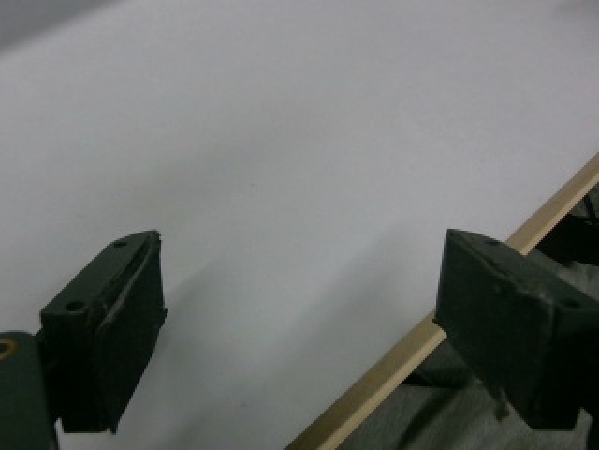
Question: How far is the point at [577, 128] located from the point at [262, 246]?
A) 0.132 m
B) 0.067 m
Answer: A) 0.132 m

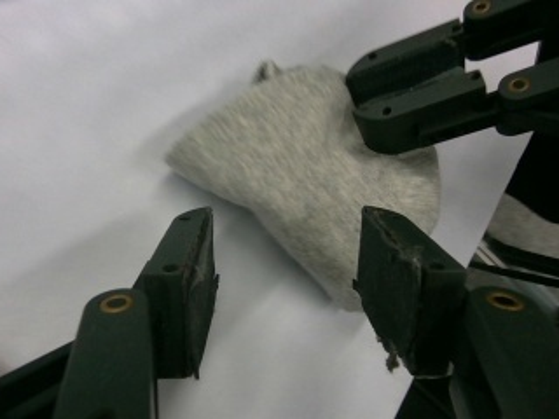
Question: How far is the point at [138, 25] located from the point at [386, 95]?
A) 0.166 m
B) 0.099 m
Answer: B) 0.099 m

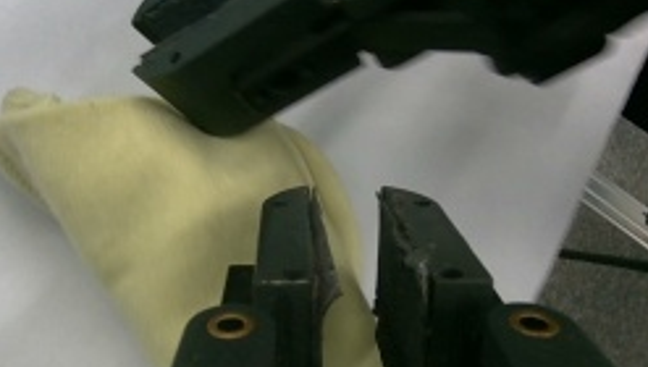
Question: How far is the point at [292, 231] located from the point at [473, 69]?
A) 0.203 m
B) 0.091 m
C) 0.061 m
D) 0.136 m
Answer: D) 0.136 m

